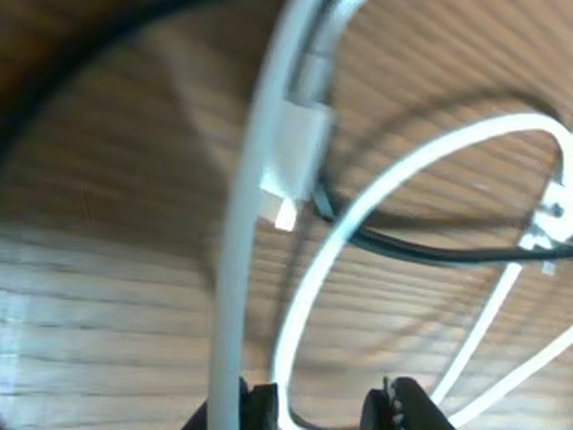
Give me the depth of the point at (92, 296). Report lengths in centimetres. 10.1
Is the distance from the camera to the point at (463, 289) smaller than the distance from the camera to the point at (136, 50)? No.
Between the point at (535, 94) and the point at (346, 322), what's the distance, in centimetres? 7.1
